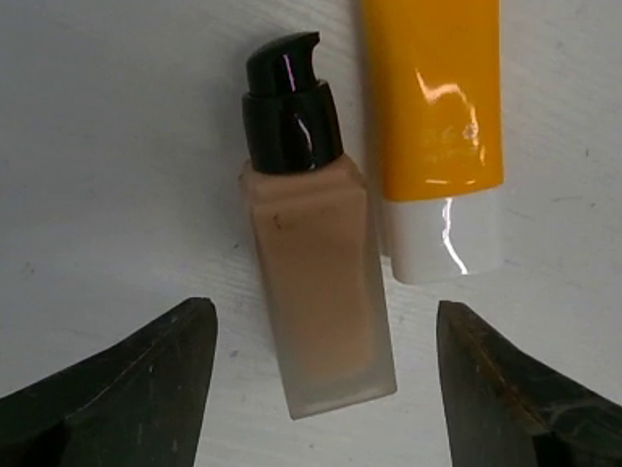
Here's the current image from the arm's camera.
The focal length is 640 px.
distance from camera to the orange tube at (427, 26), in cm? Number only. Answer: 16.4
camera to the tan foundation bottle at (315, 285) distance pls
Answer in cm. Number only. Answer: 16.4
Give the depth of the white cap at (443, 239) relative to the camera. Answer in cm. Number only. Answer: 18.0
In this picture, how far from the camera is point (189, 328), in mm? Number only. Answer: 128
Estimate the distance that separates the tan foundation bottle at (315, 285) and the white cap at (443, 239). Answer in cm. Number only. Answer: 4.2
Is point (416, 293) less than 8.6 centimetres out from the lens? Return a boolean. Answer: False
